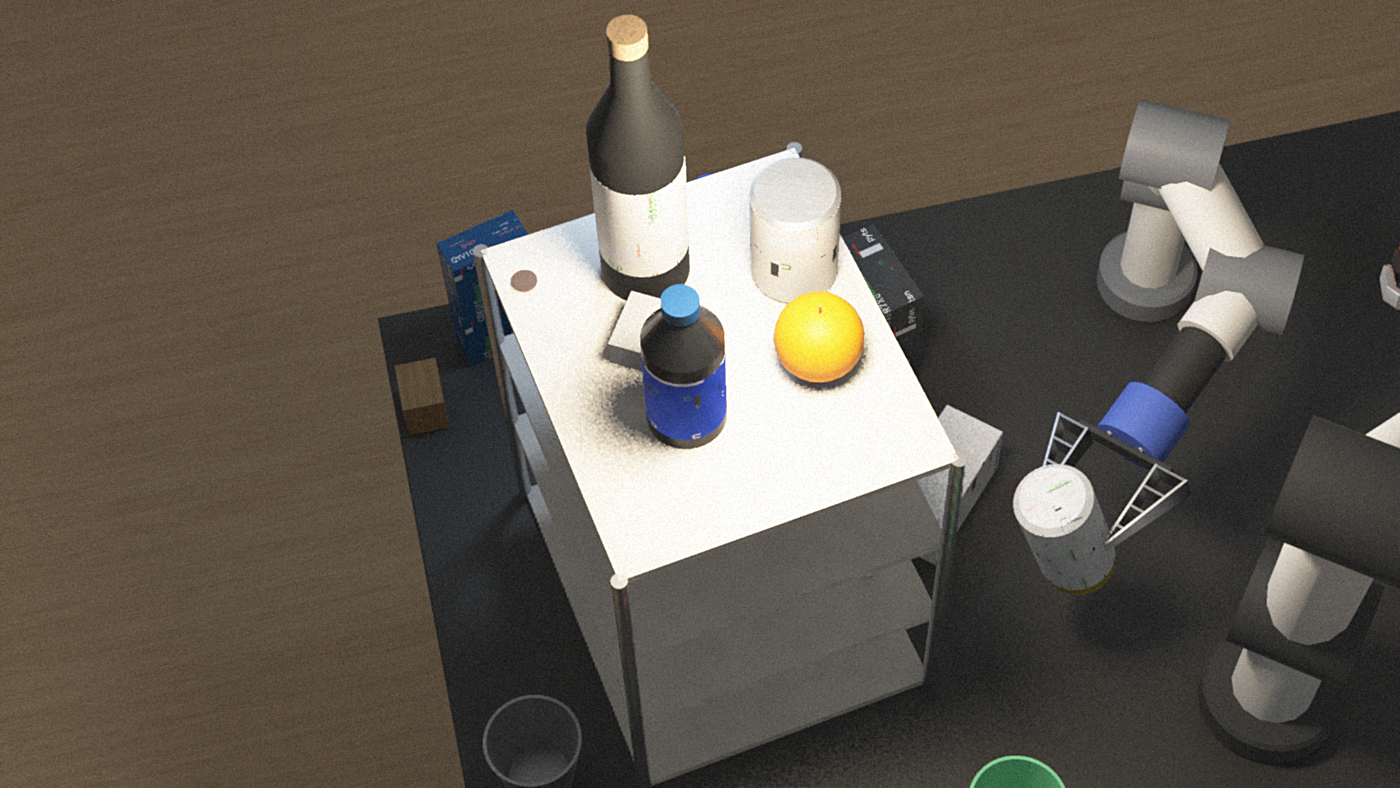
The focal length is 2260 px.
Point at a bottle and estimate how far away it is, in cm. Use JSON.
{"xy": [684, 370], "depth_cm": 172.3}
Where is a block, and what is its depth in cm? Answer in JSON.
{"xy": [421, 396], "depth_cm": 229.3}
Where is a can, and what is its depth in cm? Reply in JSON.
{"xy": [794, 228], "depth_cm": 180.2}
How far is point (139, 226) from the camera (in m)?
3.665
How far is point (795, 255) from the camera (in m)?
1.831
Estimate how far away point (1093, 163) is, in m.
3.681
